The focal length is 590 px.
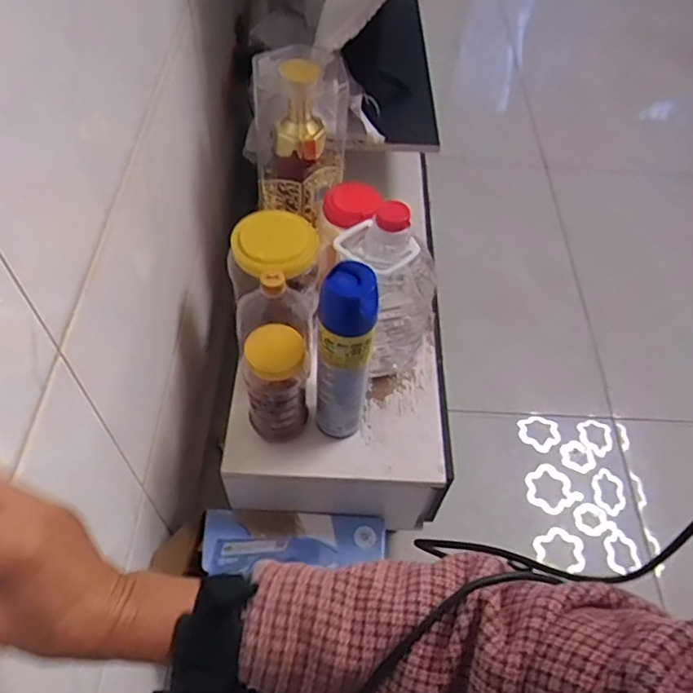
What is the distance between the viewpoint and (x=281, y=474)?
78.2cm

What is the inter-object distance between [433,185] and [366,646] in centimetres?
124.1

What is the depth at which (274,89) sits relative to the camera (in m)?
0.843

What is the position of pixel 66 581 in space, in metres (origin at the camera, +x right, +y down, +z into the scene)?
(-0.144, 0.121, 0.301)

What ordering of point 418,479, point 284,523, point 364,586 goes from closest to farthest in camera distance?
point 364,586 < point 418,479 < point 284,523

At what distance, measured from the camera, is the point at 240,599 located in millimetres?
322

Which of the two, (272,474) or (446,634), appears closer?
(446,634)

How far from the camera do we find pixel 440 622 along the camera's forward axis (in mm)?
326

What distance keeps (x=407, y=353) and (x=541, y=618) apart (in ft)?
1.970

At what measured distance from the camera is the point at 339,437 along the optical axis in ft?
2.641

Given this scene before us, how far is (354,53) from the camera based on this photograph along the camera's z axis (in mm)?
1062

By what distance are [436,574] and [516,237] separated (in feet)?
3.855

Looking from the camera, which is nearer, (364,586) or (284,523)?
(364,586)

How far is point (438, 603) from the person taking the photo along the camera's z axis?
32.9 centimetres

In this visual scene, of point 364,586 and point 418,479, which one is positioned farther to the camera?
point 418,479

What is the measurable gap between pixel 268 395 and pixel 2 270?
367mm

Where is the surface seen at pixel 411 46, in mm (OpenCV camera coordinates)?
(126, -586, 1143)

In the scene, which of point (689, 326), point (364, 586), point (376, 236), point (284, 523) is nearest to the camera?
point (364, 586)

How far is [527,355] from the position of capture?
130.6cm

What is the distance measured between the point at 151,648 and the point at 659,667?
0.816ft

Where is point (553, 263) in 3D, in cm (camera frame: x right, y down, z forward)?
(50.8, -20.3, 144.2)

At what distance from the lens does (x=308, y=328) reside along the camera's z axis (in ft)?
2.526

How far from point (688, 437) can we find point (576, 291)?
437 mm
